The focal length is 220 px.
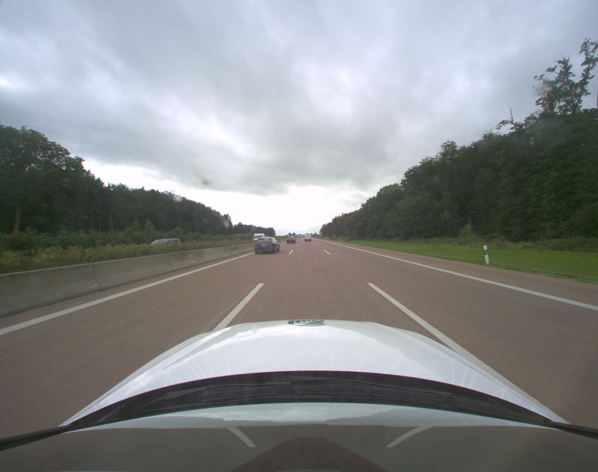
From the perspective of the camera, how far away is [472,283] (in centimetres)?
704

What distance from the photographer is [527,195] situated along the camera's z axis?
37856 mm

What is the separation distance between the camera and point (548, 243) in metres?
28.3

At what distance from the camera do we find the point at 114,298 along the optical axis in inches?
225

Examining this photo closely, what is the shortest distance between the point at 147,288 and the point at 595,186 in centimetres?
4789

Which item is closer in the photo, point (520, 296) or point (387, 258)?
point (520, 296)

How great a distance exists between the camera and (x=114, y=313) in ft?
15.2

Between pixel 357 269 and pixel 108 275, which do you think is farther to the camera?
pixel 357 269

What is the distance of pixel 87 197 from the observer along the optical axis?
70287mm

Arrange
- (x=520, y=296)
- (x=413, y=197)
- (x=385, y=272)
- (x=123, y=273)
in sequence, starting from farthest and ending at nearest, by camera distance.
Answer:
(x=413, y=197) → (x=385, y=272) → (x=123, y=273) → (x=520, y=296)

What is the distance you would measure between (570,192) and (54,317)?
4921 cm

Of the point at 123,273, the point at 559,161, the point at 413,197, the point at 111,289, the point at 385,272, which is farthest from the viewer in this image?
the point at 413,197

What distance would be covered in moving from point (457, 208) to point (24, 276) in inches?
2741

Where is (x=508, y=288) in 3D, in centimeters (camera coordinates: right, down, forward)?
(573, 149, 623)

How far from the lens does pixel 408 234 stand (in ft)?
220

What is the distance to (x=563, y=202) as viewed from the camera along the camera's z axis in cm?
3043

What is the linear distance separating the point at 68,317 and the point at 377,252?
19.4 metres

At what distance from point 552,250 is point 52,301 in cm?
3707

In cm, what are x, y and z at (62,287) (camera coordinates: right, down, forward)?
(-611, 133, 569)

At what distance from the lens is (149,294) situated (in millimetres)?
6038

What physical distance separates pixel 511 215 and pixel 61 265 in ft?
185

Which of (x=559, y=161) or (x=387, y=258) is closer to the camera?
(x=387, y=258)

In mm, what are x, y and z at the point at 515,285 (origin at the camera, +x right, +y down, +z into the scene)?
(6264, 1489, 6603)
